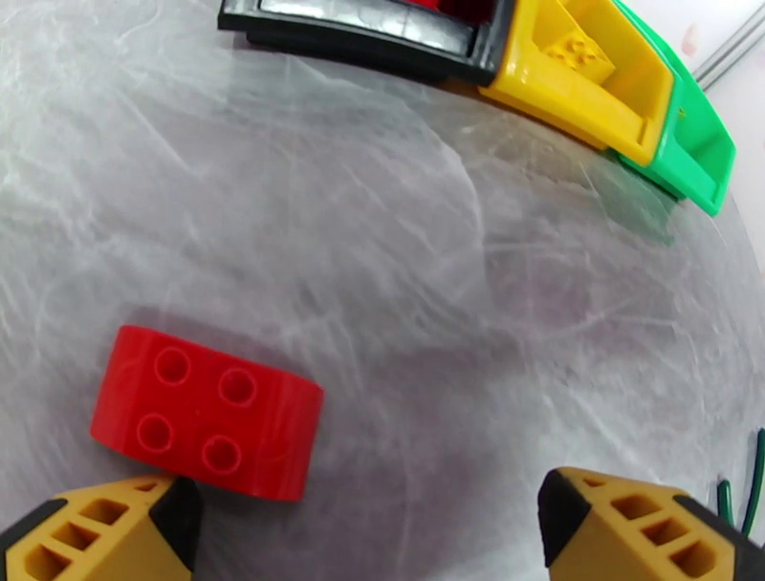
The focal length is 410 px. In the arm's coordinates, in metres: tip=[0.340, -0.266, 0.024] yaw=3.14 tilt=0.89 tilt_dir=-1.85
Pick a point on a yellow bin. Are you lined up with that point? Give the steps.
Yellow bin: pixel (601, 101)
Spot straight below the gripper: (357, 489)
Offset right in the image ≈ 0.116 m
Offset up in the image ≈ 0.168 m
Image right, in the arm's axes = (cos(yaw), sin(yaw)) = (cos(3.14), sin(3.14)) = (-1.000, 0.002)
Image up, in the arm's axes = (-sin(yaw), cos(yaw)) = (-0.002, -1.000)
Move = offset right · image right + offset up · image up = 0.116 · (-1.000, 0.002) + 0.168 · (-0.002, -1.000) = (-0.116, -0.168) m
Goal = tip + move = (0.340, -0.266) + (-0.116, -0.168) = (0.224, -0.434) m
Distance to move = √((-0.116)² + (-0.168)²) = 0.204 m
Lined up (within 0.02 m)? 0.204 ≥ 0.02, so no
